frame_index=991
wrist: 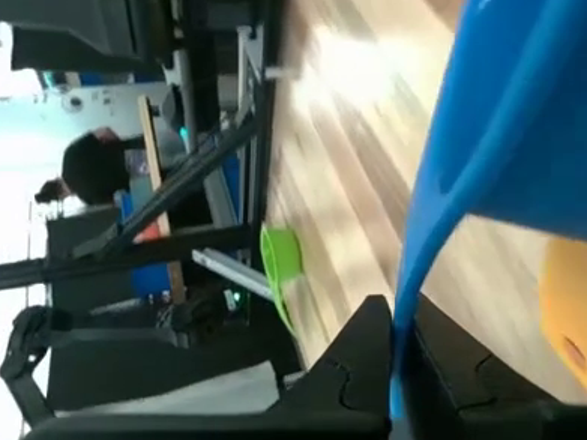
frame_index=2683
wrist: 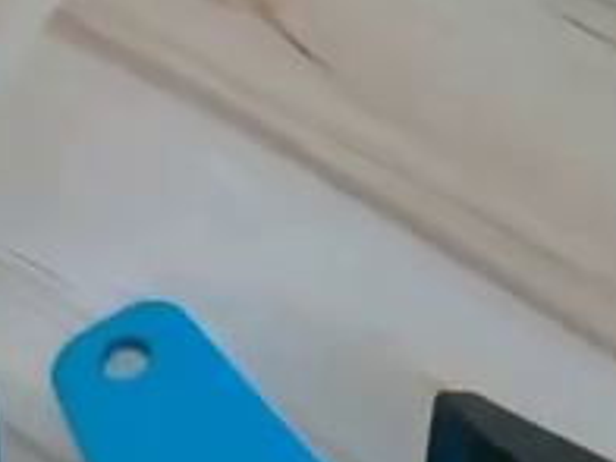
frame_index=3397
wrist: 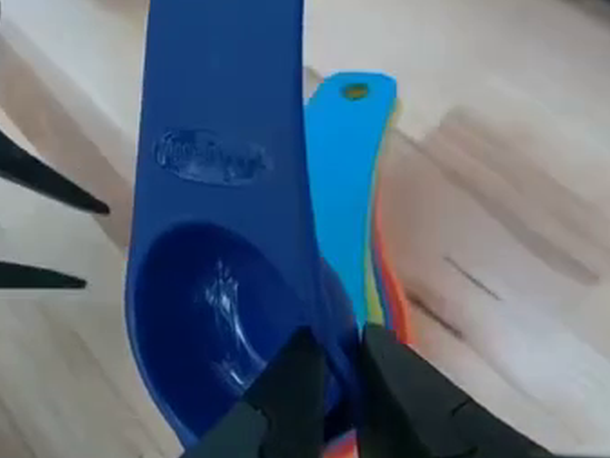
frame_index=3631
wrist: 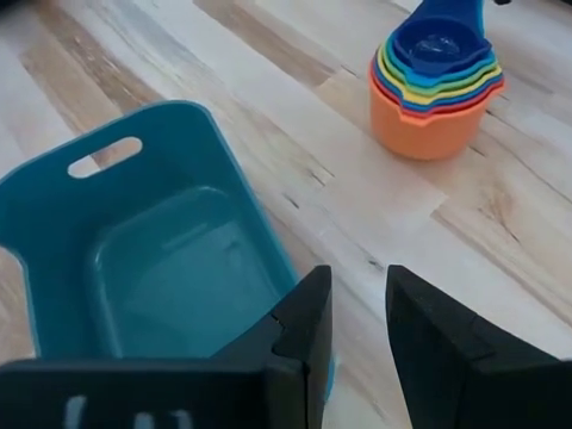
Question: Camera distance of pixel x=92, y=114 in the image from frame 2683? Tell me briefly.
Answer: About 0.22m.

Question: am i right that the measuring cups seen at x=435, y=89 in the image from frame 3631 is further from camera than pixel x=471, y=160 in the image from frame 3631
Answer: no

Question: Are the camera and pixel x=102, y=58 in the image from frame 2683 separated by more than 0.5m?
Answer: no

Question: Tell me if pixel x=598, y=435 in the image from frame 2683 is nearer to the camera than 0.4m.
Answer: yes

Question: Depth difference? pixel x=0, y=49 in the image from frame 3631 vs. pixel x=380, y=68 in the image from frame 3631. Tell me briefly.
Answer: Roughly 0.20m.

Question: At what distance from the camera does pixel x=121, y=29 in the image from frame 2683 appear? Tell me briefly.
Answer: Around 0.22m.

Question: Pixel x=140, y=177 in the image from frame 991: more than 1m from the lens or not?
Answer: yes

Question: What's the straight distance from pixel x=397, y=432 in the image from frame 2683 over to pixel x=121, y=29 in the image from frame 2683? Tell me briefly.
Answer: My estimate is 0.10m.

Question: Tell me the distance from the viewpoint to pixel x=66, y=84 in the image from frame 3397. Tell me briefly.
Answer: About 0.34m from the camera.

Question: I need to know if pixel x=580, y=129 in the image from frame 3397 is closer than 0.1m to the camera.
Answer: no

